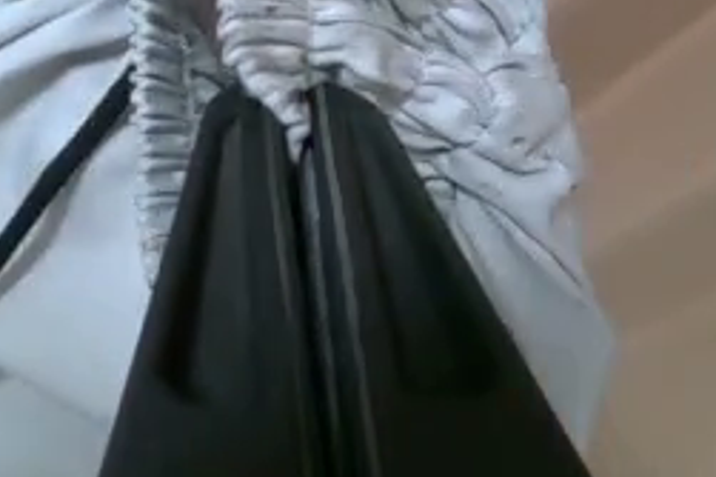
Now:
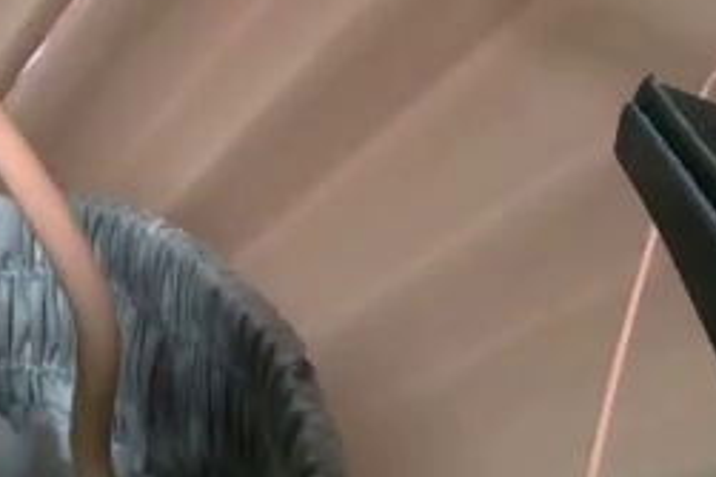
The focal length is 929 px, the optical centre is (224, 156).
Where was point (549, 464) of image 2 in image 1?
out of view
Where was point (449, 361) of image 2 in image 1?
[684, 304]
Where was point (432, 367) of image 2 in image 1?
[665, 309]
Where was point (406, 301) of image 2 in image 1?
[643, 240]
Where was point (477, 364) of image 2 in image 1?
[715, 309]
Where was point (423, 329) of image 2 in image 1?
[659, 270]
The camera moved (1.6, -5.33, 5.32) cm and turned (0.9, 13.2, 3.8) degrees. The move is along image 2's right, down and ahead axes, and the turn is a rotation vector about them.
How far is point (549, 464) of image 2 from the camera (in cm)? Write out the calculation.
Same point in image 1: out of view, so can't triangulate
Depth by eye ≈ 73.6 cm
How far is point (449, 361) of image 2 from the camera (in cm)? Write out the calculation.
Same point in image 1: (684, 304)
Lens distortion: small
With the camera's turn undone = (684, 304) rotated by (-0.9, -13.2, -3.8) degrees = (450, 285)
Disparity in y = 285 − 361 = -76 px
Pixels from centre = 285 − 156 = 129 px
Depth = (focal length × move down − pixels from centre × move ahead) / disparity = (929 × (-5.33) − 129 × 5.32) / (-76) = (-4951.57 − 686.28) / (-76) = -5637.85 / (-76) = 74.2 cm
